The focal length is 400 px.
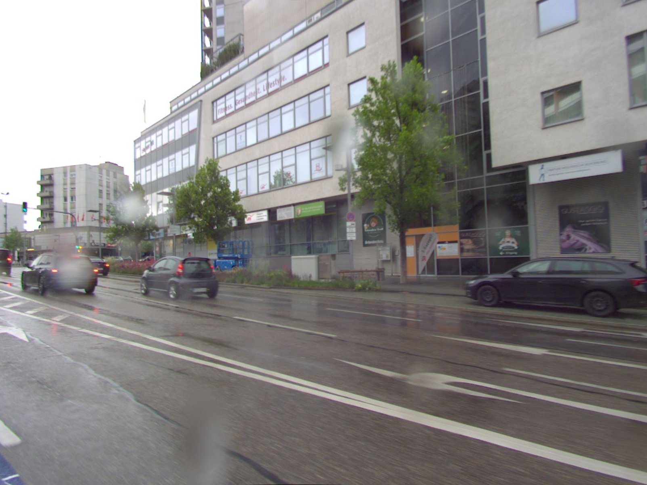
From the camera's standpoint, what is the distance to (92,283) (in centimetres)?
1342

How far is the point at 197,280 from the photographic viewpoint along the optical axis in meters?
12.2

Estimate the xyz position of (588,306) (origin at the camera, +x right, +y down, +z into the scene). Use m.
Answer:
(6.79, 1.60, 10.87)

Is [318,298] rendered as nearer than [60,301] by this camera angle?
No

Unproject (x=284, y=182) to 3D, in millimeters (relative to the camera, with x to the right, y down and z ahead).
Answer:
(-3128, -4617, 32060)

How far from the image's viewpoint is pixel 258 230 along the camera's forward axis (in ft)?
121

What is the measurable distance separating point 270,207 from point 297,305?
14746mm

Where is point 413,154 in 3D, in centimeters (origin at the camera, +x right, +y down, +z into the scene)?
(405, -385, 1852)

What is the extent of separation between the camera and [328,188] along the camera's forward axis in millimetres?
28557

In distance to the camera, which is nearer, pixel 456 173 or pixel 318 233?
pixel 456 173

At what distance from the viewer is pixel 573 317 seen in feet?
33.5

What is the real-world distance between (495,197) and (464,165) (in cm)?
285

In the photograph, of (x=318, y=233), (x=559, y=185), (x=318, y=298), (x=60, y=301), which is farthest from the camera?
(x=318, y=233)

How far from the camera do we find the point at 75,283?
42.7ft

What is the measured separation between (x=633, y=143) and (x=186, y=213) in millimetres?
26773

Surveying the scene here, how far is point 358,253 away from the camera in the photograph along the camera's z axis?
1136 inches

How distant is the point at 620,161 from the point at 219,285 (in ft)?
55.8

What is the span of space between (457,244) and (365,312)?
9299 mm

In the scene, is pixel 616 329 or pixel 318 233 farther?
pixel 318 233

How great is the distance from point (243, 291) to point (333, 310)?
651 centimetres

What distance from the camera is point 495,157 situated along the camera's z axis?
2562 cm

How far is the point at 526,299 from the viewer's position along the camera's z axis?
1154cm

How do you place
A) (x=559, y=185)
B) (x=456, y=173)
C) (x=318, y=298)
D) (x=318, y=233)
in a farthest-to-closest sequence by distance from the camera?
(x=318, y=233)
(x=456, y=173)
(x=559, y=185)
(x=318, y=298)
